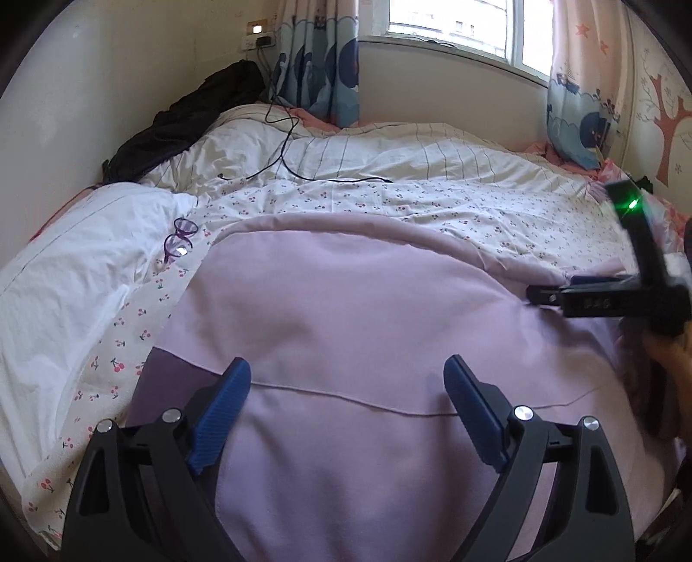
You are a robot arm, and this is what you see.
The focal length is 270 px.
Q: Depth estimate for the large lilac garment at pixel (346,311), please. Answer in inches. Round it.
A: 6 in
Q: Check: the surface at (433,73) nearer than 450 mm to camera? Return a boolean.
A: false
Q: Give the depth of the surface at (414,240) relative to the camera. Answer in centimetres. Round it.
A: 21 cm
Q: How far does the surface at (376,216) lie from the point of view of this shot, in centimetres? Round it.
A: 21 cm
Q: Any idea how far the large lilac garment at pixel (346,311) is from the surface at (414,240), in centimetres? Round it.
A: 9 cm
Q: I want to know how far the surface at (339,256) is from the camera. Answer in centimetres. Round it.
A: 19 cm
